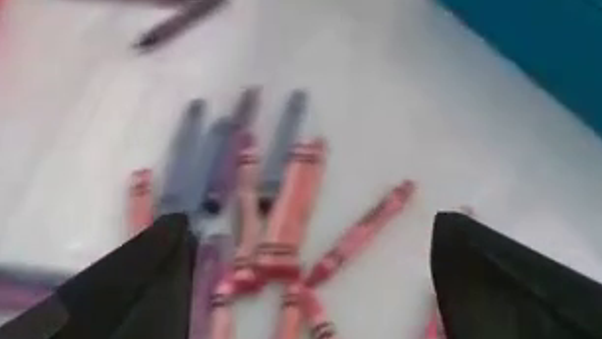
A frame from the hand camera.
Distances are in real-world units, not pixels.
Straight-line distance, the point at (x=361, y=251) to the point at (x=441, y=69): 189 mm.
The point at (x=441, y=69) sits 461 mm from the camera.
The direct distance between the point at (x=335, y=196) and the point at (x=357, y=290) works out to 57 mm.
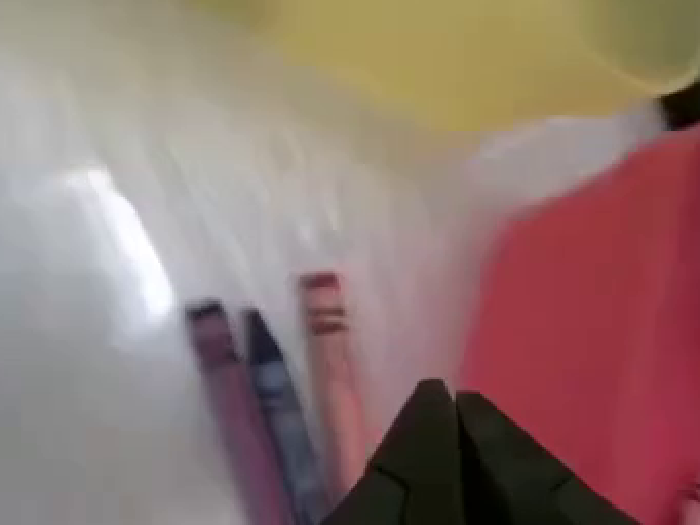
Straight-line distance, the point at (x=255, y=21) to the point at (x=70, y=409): 110 mm.
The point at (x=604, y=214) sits 164 mm from the camera.
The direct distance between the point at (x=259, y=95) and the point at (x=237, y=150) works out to 17 mm.
